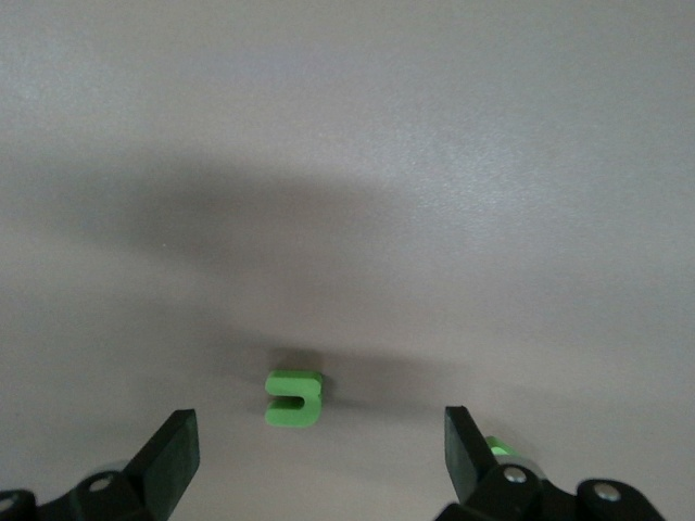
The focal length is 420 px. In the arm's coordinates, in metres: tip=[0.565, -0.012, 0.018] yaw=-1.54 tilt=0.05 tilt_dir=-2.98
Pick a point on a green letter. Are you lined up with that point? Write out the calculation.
Green letter: pixel (294, 398)
Going straight down, the gripper lands at: (324, 393)
Offset right in the picture ≈ -0.014 m
Offset up in the picture ≈ -0.007 m
Picture right, in the arm's axes = (cos(yaw), sin(yaw)) = (cos(-1.54), sin(-1.54)) = (0.031, -1.000)
Picture up, in the arm's axes = (-sin(yaw), cos(yaw)) = (1.000, 0.031)
Move = offset right * picture right + offset up * picture up = -0.014 * (0.031, -1.000) + (-0.007) * (1.000, 0.031) = (-0.007, 0.014) m
New position = tip + move = (0.565, -0.012) + (-0.007, 0.014) = (0.558, 0.002) m
Length of the move = sqrt((-0.007)^2 + 0.014^2) = 0.016 m
Lined up (within 0.02 m)? 0.016 < 0.02, so yes
